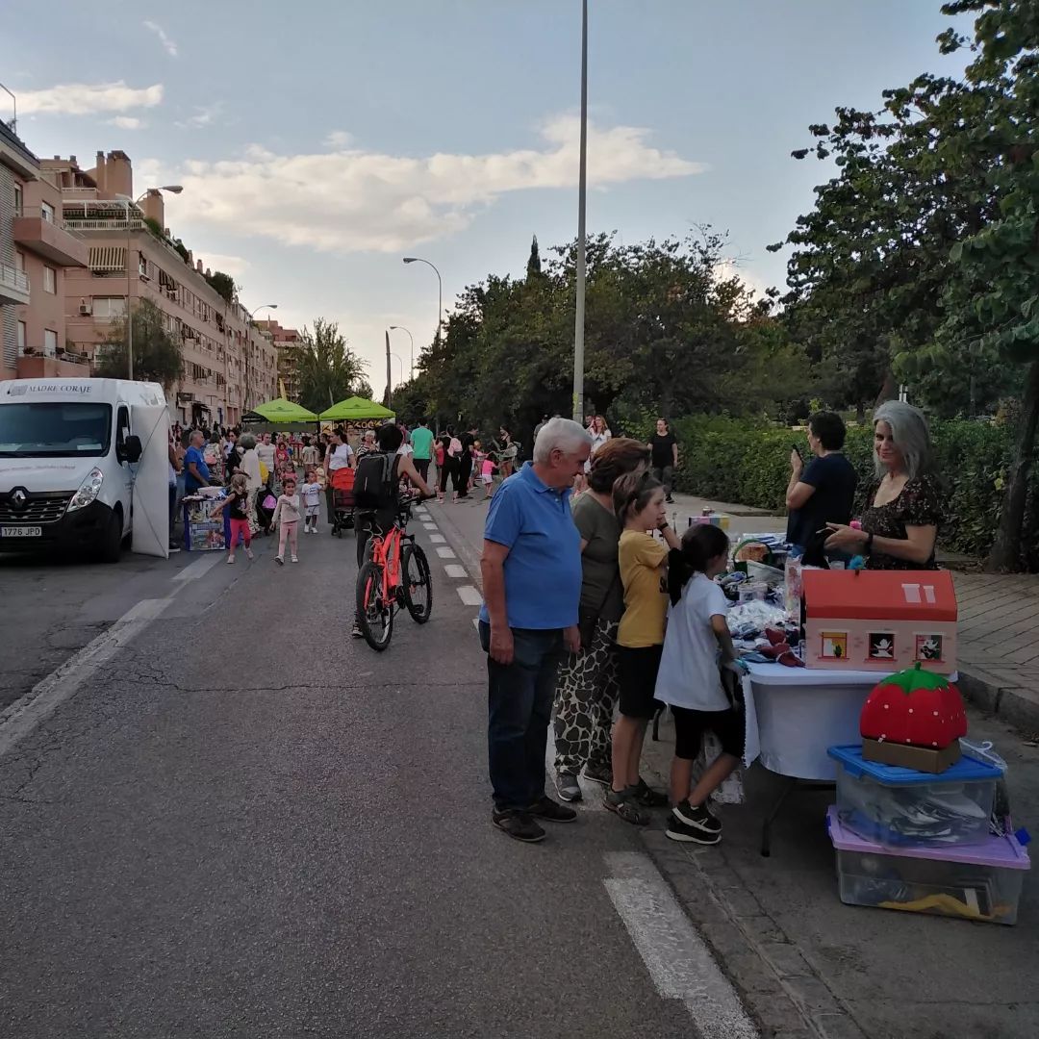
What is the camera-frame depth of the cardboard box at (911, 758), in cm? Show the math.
Opposite edges: (861, 754), (960, 757)
Physical size parallel to the image plane ≈ 35.3 cm
Apparent size = sqrt((960 - 861)^2 + (757 - 754)^2) = 99 px
Focal length ≈ 1050 px
Depth = focal length * physical size / apparent size = 1050 * 35.3 / 99 = 374.4 cm
